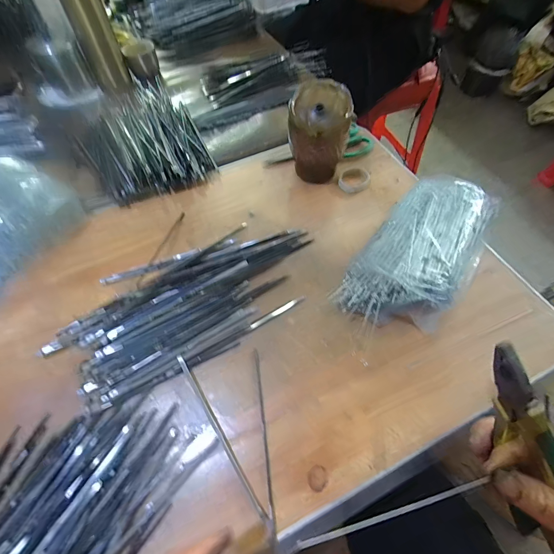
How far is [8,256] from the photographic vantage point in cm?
39.7

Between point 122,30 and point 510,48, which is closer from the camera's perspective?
point 122,30

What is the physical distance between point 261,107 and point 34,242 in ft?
1.446

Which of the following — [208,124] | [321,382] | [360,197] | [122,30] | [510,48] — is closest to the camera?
[321,382]

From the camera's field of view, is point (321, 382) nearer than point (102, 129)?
Yes

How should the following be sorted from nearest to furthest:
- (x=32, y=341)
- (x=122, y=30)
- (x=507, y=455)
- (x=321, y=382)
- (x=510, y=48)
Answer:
(x=507, y=455), (x=321, y=382), (x=32, y=341), (x=122, y=30), (x=510, y=48)

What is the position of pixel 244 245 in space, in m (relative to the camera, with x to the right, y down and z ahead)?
(-0.045, -0.043, 0.426)

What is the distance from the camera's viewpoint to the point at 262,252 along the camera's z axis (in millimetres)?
418

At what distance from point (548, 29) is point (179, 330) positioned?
2440 mm

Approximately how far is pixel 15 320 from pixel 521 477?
1.737 ft

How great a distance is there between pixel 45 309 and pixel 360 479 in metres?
0.409

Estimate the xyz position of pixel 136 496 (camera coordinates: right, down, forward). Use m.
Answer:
(-0.130, 0.203, 0.287)

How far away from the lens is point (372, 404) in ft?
1.064

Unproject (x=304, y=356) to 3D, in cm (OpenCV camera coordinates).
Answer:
(3.1, 8.9, 35.0)

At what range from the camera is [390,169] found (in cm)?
50.1

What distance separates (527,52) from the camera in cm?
171.8

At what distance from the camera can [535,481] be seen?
0.219 meters

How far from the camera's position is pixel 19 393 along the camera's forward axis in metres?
0.340

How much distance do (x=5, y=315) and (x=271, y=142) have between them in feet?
1.509

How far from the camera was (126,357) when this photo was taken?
34.7cm

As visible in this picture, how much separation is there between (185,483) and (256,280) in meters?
0.224

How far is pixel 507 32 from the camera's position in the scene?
72.19 inches

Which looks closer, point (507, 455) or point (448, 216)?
point (507, 455)
